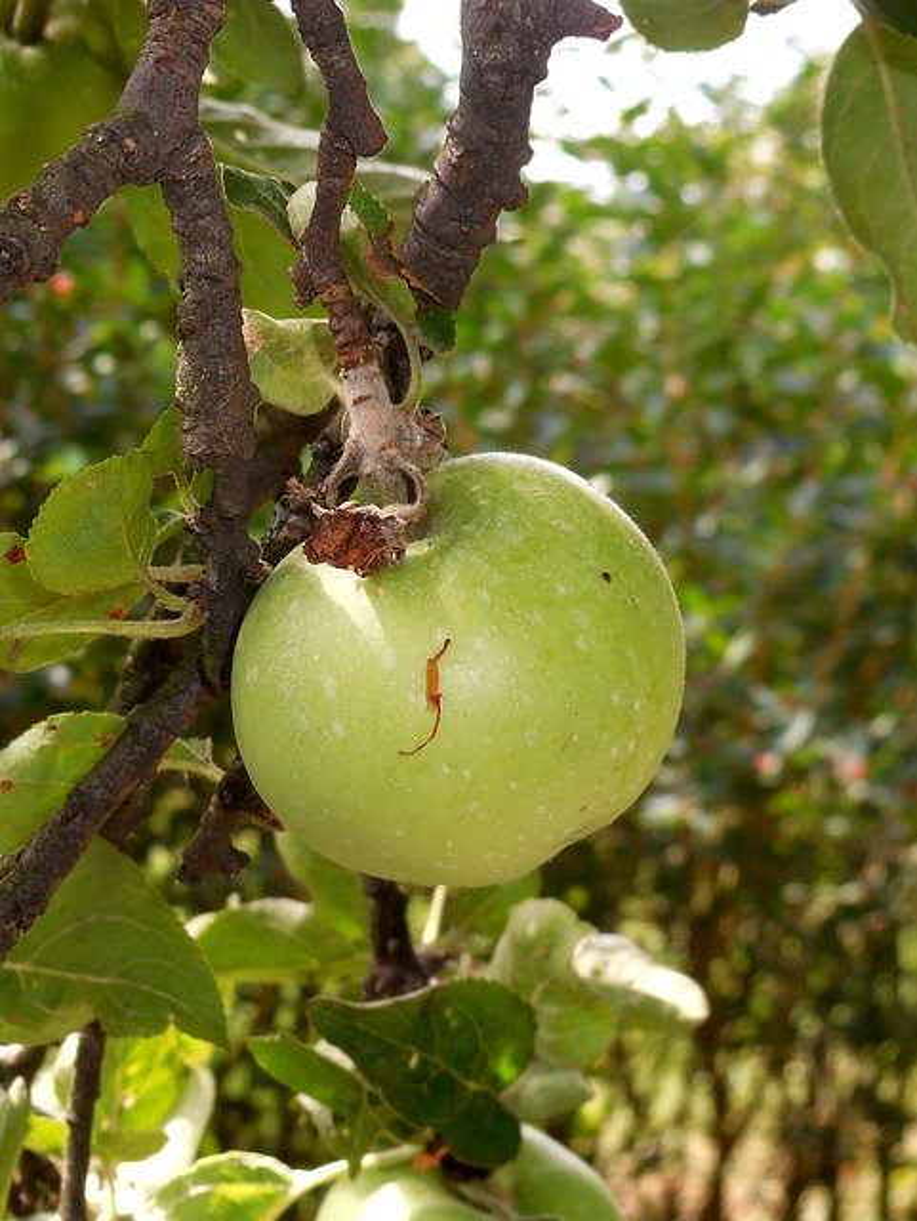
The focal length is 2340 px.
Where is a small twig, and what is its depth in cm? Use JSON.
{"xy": [391, 945], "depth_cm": 44.5}
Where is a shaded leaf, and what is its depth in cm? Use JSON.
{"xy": [441, 1059], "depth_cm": 41.5}
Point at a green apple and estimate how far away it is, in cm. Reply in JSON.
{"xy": [466, 683], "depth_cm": 32.4}
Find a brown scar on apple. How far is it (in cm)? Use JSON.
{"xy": [431, 697], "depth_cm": 32.4}
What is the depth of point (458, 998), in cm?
41.2
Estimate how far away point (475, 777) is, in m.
0.326
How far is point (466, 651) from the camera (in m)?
0.324
